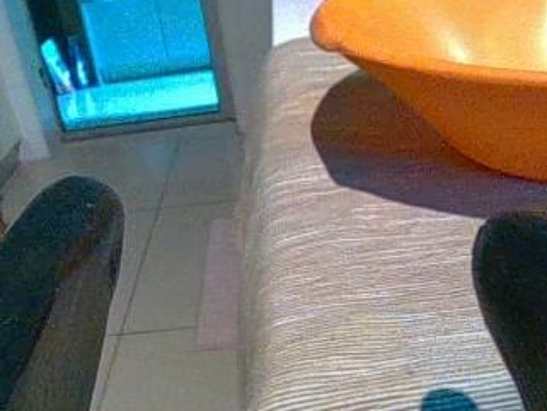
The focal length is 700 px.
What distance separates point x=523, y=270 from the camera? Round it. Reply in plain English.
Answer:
Estimated at 9 cm.
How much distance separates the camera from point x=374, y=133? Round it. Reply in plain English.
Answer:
About 30 cm from the camera.
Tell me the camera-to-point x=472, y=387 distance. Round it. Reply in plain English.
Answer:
About 17 cm.
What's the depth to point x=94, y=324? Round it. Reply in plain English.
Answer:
9 cm.
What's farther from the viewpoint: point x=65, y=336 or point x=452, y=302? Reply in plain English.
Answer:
Point x=452, y=302 is further away.
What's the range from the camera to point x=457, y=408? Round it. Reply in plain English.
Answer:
Maybe 17 cm.
